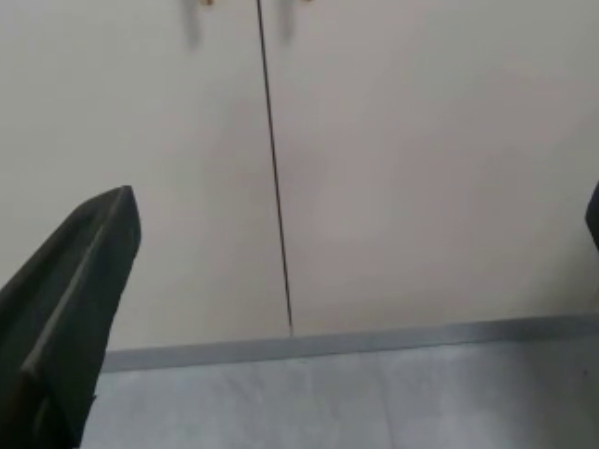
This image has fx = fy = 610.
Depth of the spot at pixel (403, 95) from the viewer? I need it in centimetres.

58.1

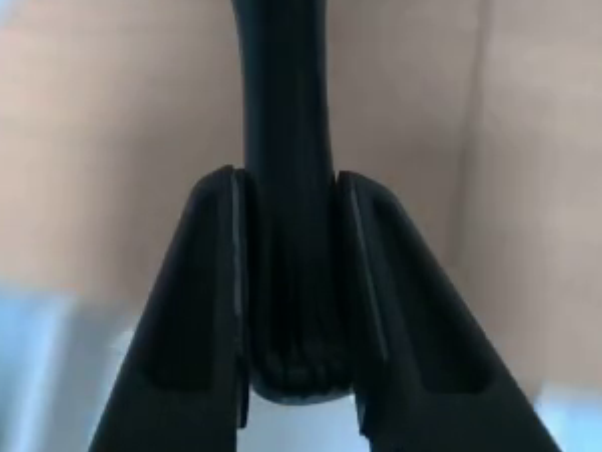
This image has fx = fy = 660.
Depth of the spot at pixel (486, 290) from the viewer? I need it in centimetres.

18.9

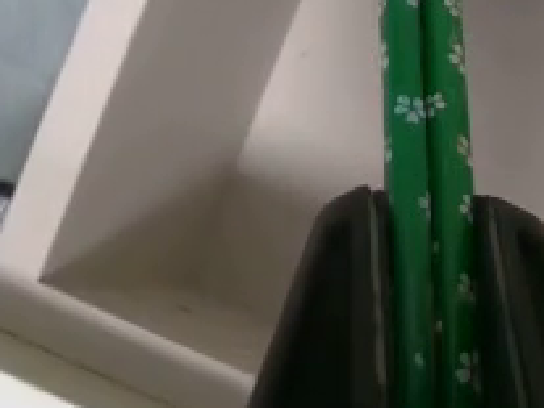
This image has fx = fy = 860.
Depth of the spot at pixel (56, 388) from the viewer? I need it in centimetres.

23.8

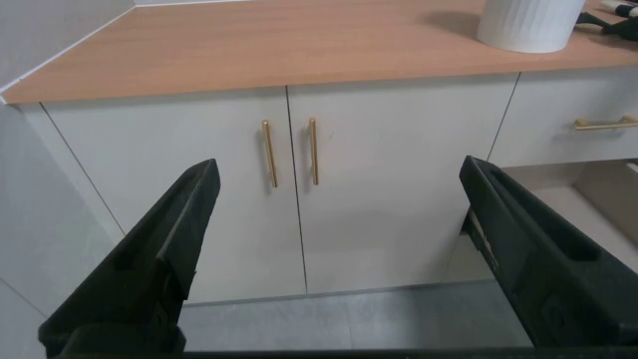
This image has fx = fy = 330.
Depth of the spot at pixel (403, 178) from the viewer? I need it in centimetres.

68.5

